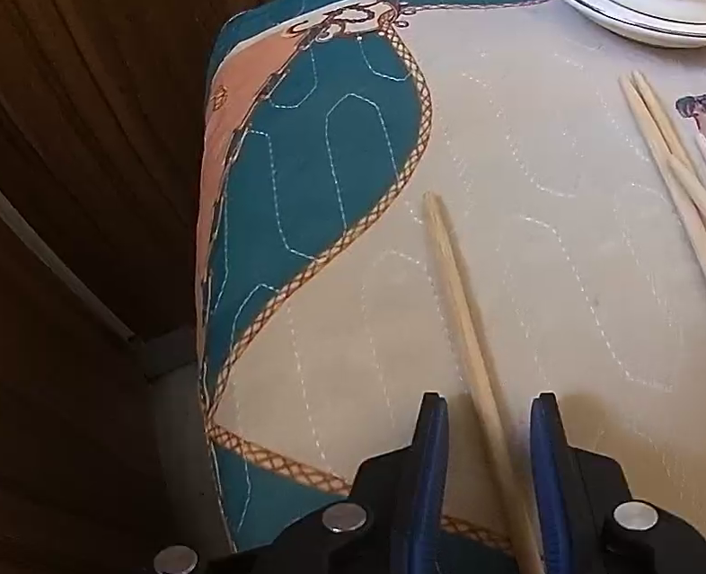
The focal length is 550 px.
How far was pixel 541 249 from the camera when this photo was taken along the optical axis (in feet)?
0.475

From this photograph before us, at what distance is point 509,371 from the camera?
129mm

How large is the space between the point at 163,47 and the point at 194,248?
0.229 metres

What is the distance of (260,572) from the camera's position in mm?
75

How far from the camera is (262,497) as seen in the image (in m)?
0.124

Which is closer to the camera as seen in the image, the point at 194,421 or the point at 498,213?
the point at 498,213

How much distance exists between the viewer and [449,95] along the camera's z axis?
7.10 inches

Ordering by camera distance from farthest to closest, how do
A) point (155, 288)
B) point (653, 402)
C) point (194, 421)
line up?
point (194, 421), point (155, 288), point (653, 402)

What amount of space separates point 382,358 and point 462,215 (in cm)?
4.9

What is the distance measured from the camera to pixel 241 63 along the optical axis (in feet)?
0.724

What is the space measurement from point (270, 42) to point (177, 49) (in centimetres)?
20.9

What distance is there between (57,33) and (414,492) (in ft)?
1.322

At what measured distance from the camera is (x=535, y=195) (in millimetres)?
154

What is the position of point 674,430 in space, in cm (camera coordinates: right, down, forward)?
(7.4, 3.5, 11.2)

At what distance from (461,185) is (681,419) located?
0.091 metres

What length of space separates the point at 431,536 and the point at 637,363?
7.3cm

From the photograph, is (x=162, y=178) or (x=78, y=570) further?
(x=162, y=178)

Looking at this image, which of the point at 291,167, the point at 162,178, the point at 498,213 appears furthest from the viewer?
the point at 162,178

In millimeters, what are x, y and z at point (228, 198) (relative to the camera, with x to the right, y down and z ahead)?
(-42, -28, 179)

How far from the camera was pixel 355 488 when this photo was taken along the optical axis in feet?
0.305

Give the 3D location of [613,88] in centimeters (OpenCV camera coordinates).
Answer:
(9.0, -7.2, 17.2)

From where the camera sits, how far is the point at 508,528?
0.359ft
